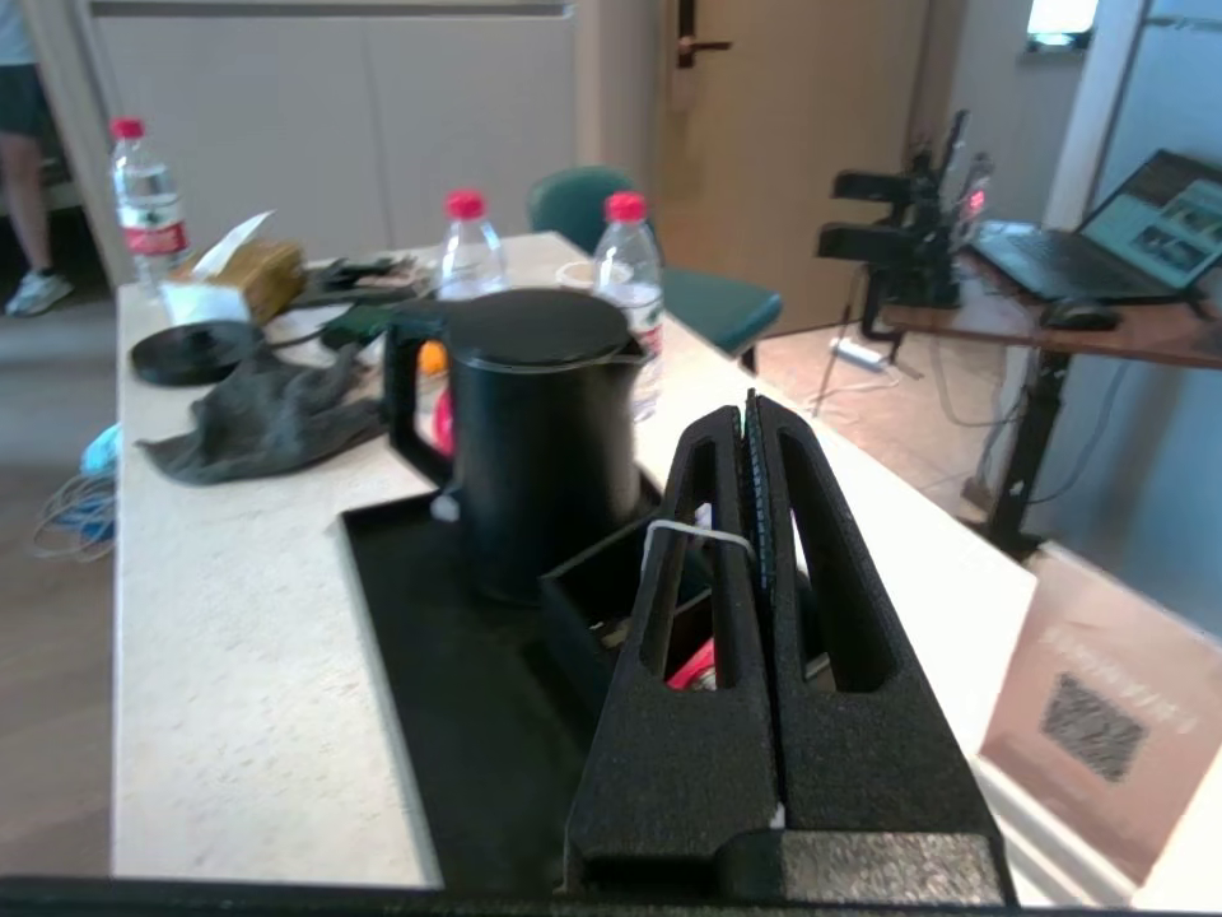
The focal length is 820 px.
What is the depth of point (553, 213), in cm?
163.7
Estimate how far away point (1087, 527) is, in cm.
167.2
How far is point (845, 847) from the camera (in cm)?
6.3
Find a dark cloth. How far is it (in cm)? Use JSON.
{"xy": [275, 422], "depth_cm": 71.2}
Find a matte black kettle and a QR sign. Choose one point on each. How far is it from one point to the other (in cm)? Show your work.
Matte black kettle: pixel (541, 479), depth ~ 52.8 cm
QR sign: pixel (1090, 727), depth ~ 39.4 cm
Difference across the image ~ 31.2 cm
Depth difference = 52.8 - 39.4 = 13.4 cm
Total distance = sqrt(difference across the image**2 + depth difference**2) = sqrt(31.2**2 + 13.4**2) = 34.0 cm
